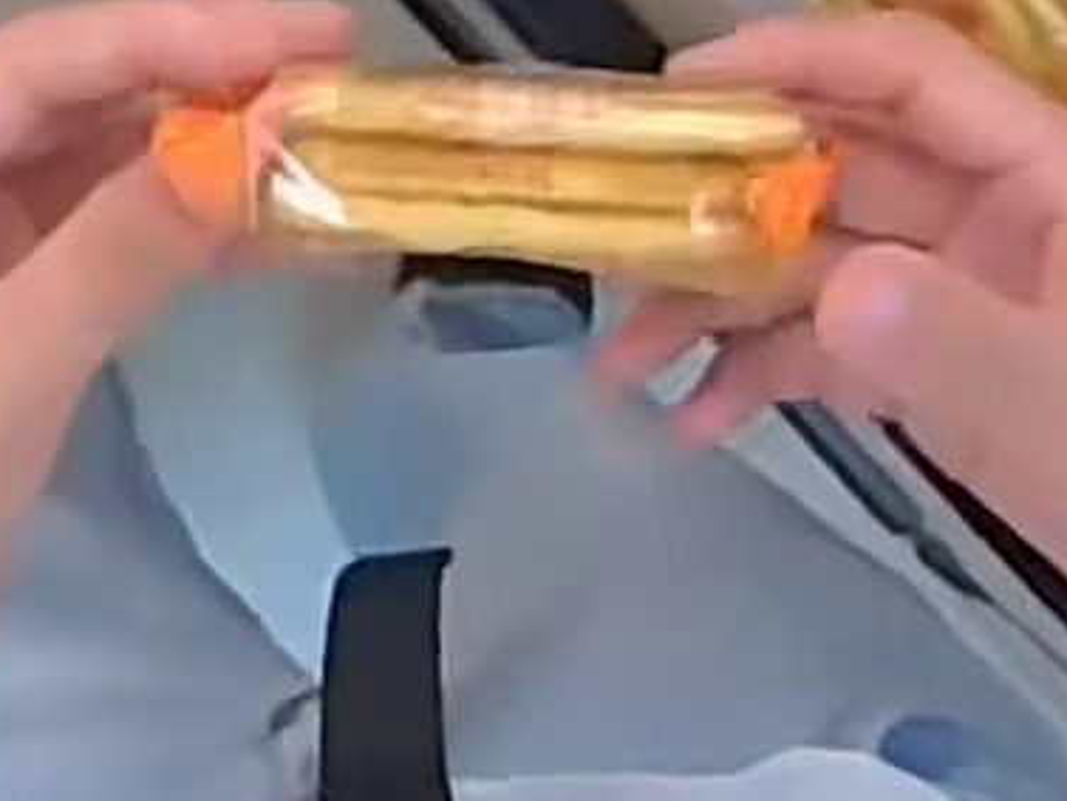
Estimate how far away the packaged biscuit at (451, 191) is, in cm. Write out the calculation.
Edges: (156, 120), (830, 200)
Physical span ≈ 9.8 cm
Apparent span = √((830 − 156)² + (200 − 120)²) = 679 px
Focal length ≈ 2210 px
Distance from the camera = focal length × physical span / apparent span = 2210 × 9.8 / 679 = 31.9 cm
